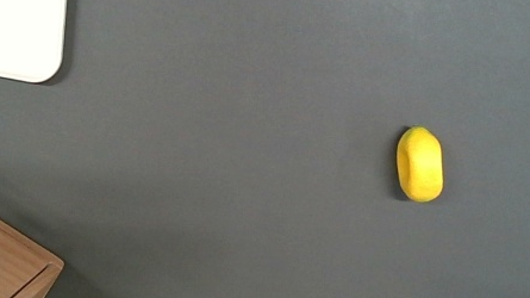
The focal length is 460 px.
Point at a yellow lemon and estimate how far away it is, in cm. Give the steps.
Position in the image: (419, 148)
Edges: (419, 126), (419, 202)
Span in pixels = 202 − 126 = 76 px
Physical span ≈ 8.2 cm
Depth = focal length × physical span / span in pixels = 460 × 8.2 / 76 = 49.6 cm
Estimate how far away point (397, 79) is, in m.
0.517
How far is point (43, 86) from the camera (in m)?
0.531
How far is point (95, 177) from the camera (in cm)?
55.6
